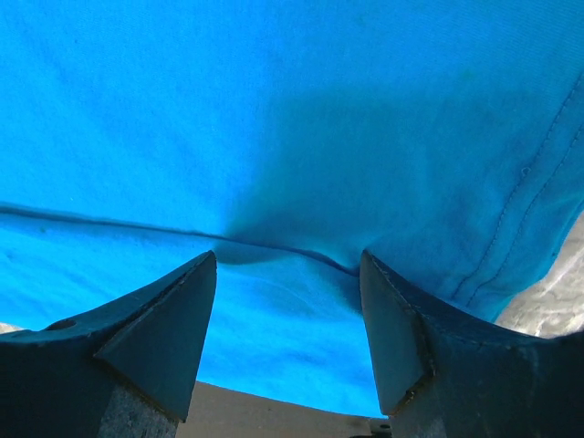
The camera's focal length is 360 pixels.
> Which of the surface at (26, 36) and the surface at (213, 337) is at the greater distance from the camera? Use a full sentence.
Depth comparison of the surface at (26, 36) and the surface at (213, 337): the farther is the surface at (213, 337).
> Which of the surface at (559, 189) and the surface at (221, 384) is at the greater distance from the camera? Use a full sentence.
Depth comparison of the surface at (559, 189) and the surface at (221, 384): the farther is the surface at (221, 384).
> How much distance separates the camera from the surface at (370, 32)? Use a full sentence.
From where the picture was taken, the surface at (370, 32) is about 96 mm away.
> Tell me the distance between the surface at (559, 189) and the surface at (26, 36). Use a full sentence.
Taking depth into account, the surface at (559, 189) and the surface at (26, 36) are 178 mm apart.
> Estimate, in the real 3D scene, the distance from the surface at (370, 32) to the surface at (391, 331). Use a full sentence.
The vector from the surface at (370, 32) to the surface at (391, 331) has a length of 81 mm.
